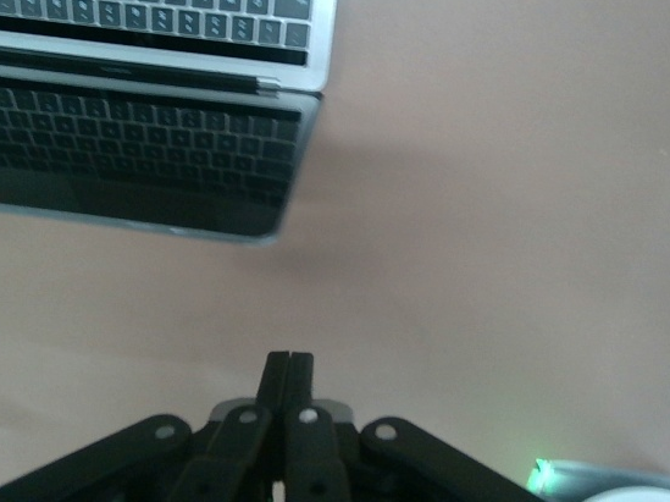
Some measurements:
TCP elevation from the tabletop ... 220 millimeters
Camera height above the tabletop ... 351 millimeters
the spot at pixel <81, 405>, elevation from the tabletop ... 0 millimeters
